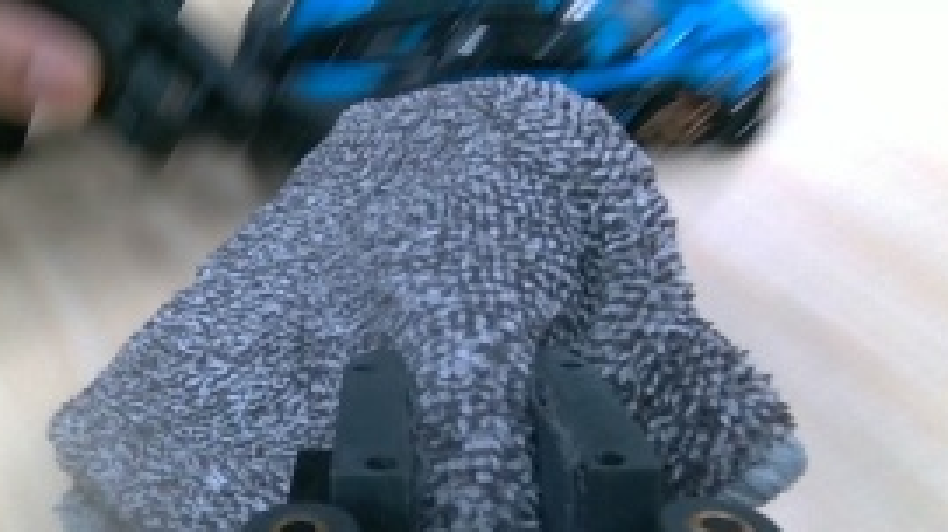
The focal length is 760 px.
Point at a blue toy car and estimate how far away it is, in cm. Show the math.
Position in the image: (627, 22)
Edge pixels: (243, 45), (781, 45)
Size in pixels = 781 − 243 = 538 px
Actual size ≈ 14.3 cm
Distance from the camera = focal length × actual size / size in pixels = 760 × 14.3 / 538 = 20.2 cm
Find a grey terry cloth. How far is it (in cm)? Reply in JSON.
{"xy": [460, 239], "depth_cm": 12.3}
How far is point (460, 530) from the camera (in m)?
0.085
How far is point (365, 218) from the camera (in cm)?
14.6
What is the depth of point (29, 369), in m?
0.205
